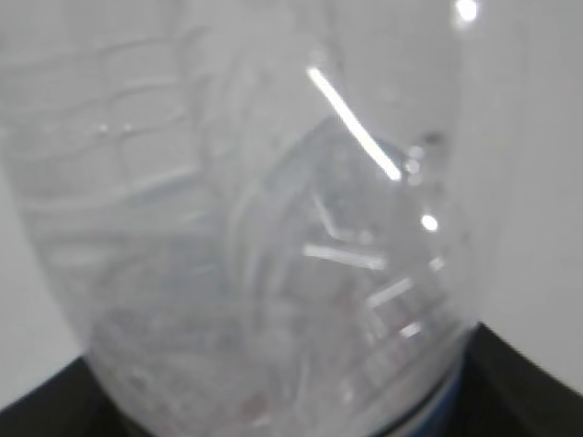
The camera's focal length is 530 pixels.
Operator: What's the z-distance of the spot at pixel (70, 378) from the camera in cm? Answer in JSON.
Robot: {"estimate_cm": 8.4}
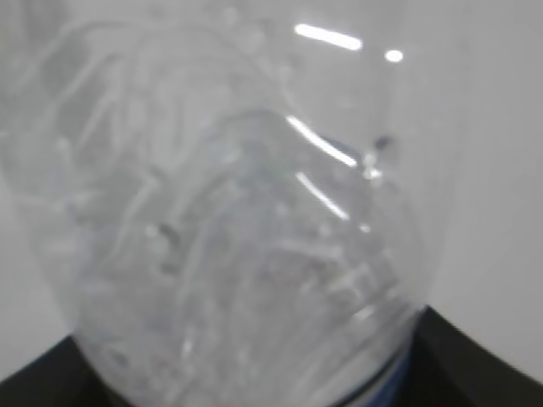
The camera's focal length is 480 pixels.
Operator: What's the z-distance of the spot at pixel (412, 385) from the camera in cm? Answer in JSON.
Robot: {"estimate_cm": 9.4}
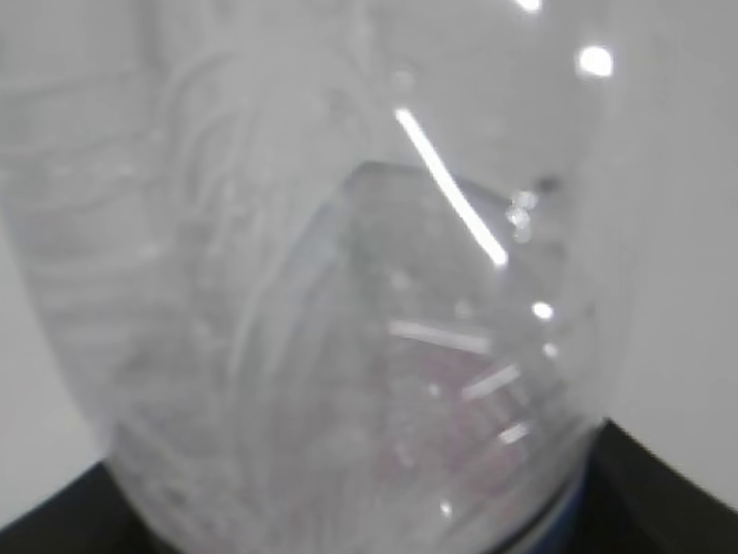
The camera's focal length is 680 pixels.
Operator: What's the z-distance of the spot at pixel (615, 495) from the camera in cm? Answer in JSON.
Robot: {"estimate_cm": 8.1}
